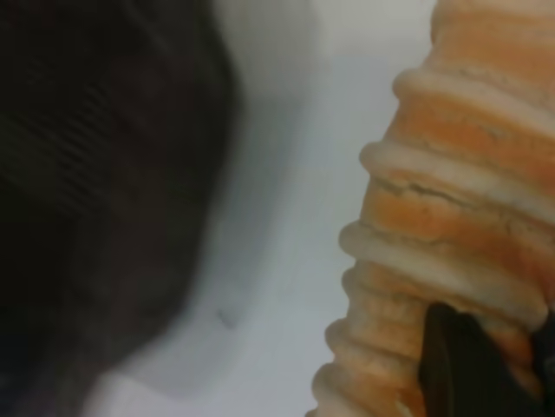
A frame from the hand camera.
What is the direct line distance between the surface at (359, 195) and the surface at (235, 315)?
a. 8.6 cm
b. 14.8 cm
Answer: a.
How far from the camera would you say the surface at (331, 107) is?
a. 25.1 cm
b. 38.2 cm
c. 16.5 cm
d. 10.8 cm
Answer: a.
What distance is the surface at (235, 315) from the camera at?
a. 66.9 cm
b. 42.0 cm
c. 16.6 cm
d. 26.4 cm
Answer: d.
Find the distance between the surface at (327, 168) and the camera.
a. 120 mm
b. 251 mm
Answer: b.
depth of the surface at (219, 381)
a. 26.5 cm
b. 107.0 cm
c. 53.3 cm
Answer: a.
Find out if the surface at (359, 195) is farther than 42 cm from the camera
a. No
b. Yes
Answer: a.
